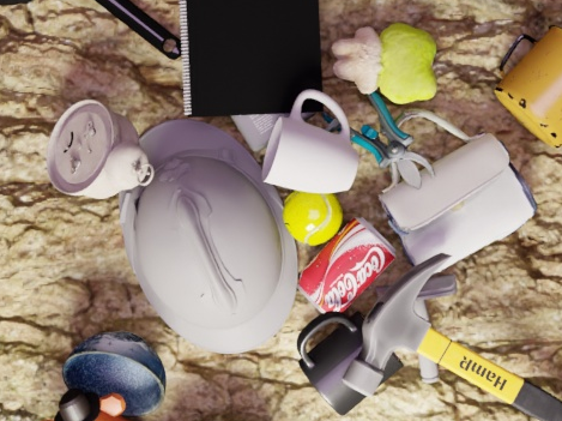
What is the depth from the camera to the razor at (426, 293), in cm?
122.4
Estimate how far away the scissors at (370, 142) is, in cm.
120.7
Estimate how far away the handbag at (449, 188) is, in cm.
120.3
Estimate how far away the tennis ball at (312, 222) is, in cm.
120.5
